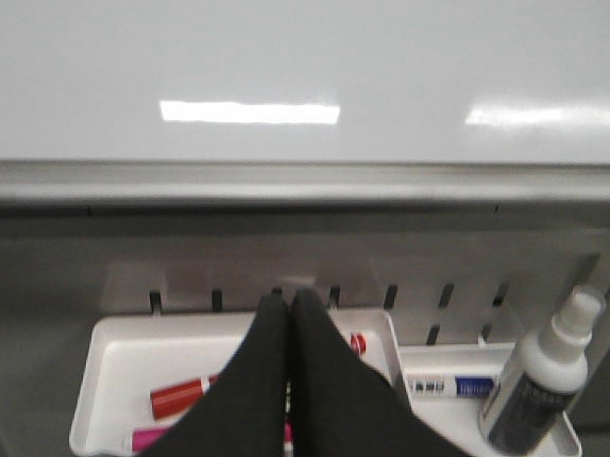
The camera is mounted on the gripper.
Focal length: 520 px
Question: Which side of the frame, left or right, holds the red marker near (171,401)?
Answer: left

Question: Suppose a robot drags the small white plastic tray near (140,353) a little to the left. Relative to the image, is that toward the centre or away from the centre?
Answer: away from the centre

